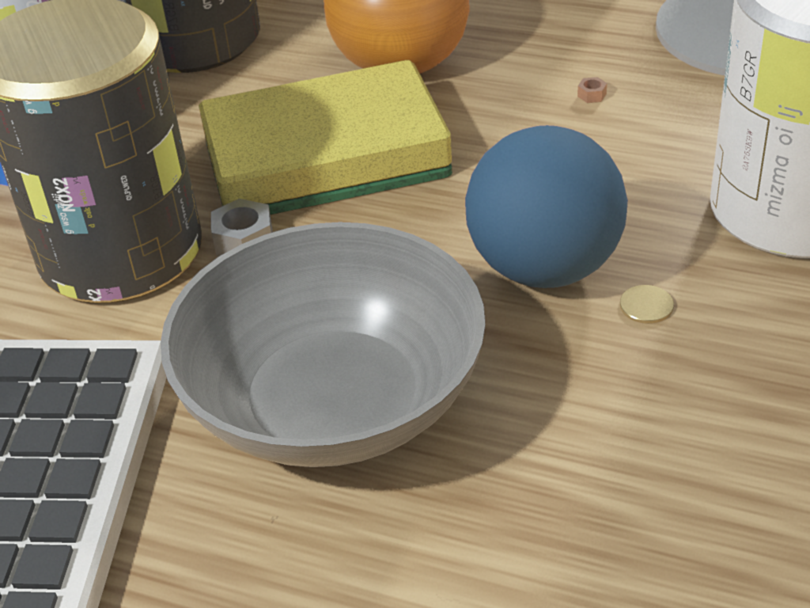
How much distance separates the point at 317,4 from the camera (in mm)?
727

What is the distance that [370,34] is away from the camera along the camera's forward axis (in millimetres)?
623

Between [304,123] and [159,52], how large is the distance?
106 millimetres

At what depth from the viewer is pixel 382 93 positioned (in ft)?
1.99

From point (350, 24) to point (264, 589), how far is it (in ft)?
1.01

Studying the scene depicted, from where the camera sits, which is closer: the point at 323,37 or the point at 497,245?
the point at 497,245

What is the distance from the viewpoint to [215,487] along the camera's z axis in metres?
0.47

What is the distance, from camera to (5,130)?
1.602ft

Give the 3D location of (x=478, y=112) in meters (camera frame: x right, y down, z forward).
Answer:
(0.037, -0.096, 0.635)

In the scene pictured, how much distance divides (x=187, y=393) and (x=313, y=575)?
8.2 cm

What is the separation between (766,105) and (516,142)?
98mm

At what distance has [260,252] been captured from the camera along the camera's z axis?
51.0cm

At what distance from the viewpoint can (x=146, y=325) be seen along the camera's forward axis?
0.53 meters

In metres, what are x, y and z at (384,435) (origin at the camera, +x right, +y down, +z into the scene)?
(-0.007, 0.045, 0.430)

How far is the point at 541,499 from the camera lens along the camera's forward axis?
451 millimetres

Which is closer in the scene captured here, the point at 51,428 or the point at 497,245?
the point at 51,428

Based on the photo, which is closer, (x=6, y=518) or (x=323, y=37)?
(x=6, y=518)
